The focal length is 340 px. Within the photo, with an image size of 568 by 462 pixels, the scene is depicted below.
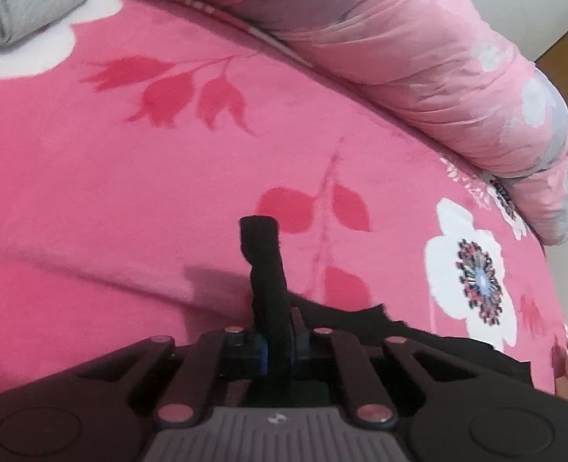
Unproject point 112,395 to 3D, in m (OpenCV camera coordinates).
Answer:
(-0.039, 0.037, 0.063)

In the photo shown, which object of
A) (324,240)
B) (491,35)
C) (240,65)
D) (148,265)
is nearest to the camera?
(148,265)

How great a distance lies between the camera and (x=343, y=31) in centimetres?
32.8

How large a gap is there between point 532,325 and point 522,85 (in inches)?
15.99

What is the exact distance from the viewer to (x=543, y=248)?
768 mm

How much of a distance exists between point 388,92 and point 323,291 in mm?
303

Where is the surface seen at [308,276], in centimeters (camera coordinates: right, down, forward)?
(1.6, 3.0, 22.3)

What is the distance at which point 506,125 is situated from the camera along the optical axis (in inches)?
17.30

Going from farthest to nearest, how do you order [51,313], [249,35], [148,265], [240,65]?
[249,35] > [240,65] > [148,265] > [51,313]

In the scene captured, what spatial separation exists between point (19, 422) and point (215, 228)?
0.158 meters

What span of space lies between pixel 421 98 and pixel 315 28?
170 mm

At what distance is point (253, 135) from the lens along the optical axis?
265 mm

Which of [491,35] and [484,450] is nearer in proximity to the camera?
[484,450]

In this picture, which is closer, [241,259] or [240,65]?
[241,259]

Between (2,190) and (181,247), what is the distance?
105mm

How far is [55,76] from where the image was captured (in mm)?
182

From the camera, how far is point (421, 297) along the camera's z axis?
0.938 ft

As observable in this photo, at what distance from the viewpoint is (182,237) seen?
7.08 inches

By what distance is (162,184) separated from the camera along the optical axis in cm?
19.1

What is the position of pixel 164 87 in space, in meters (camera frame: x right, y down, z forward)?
(-0.092, -0.111, 0.235)

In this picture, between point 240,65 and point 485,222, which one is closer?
point 240,65

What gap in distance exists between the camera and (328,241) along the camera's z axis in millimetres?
253

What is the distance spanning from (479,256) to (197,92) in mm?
395
